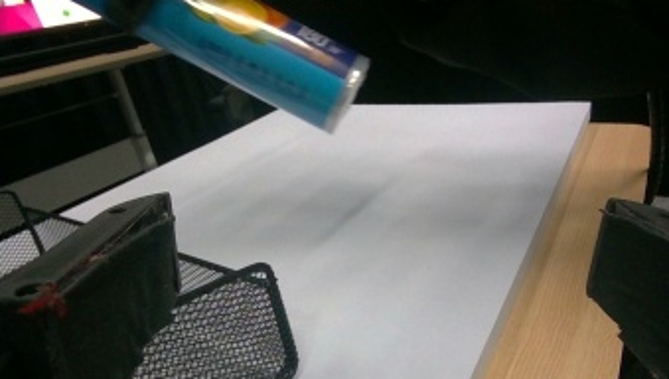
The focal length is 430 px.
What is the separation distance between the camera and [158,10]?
0.893 feet

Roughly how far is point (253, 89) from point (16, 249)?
0.262m

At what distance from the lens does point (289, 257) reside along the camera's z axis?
0.338m

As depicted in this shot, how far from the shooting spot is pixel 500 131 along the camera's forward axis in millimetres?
509

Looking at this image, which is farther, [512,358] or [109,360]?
[512,358]

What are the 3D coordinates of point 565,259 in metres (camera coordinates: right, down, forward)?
(0.162, 0.049, 0.294)

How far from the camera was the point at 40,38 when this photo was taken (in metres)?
1.628

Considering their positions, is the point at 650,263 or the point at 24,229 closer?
the point at 650,263

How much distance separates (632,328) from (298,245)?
0.941 feet

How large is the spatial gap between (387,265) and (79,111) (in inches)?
79.63

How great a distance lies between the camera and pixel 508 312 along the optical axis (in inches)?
10.05

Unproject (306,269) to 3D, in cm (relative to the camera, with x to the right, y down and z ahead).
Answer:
(-2.0, 6.0, 31.9)

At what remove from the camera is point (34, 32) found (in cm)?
160.4

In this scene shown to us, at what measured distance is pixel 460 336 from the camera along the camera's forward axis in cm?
23.3

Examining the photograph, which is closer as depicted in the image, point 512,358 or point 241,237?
point 512,358

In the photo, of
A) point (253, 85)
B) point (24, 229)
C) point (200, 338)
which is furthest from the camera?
point (24, 229)

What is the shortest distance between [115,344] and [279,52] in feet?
0.771

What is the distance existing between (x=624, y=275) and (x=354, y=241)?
266 mm

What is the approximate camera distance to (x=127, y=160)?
6.714ft

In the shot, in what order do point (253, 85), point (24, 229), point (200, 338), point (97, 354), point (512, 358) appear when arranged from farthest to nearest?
point (24, 229), point (253, 85), point (512, 358), point (200, 338), point (97, 354)

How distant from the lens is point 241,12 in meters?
0.273

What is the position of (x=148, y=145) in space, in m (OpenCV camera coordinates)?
(-0.869, -0.208, 2.026)

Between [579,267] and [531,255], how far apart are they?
3.0 cm
